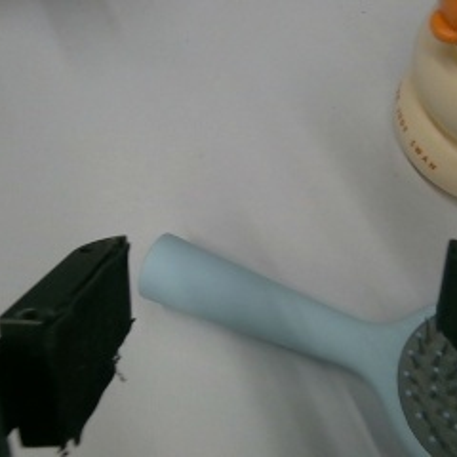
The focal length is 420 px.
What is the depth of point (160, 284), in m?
0.176
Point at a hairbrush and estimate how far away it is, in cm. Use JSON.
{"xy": [450, 421], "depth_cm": 14.2}
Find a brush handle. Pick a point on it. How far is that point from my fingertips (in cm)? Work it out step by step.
Where the fingertips would meet: at (276, 252), depth: about 11.2 cm
Brush handle: at (191, 280), depth: about 17.5 cm
Ahead = object depth - fingertip depth = 17.5 - 11.2 = 6.3 cm
Right of the fingertips: about -3.1 cm
Down from the fingertips: about 1.6 cm
Total distance = sqrt(ahead^2 + right^2 + down^2) = sqrt(6.3^2 + (-3.1)^2 + 1.6^2) = 7.2 cm
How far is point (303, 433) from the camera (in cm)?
16.7
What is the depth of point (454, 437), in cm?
14.0
